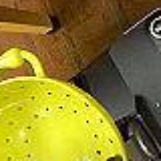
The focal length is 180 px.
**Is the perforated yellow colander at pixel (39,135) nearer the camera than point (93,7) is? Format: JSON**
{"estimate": true}

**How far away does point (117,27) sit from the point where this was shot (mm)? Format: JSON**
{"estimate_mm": 850}

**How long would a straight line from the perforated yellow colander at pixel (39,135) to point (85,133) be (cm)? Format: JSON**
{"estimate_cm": 4}

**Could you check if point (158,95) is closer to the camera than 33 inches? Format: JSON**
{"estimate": true}

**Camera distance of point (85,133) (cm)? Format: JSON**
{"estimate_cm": 16}

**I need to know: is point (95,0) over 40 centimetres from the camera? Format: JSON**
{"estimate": true}

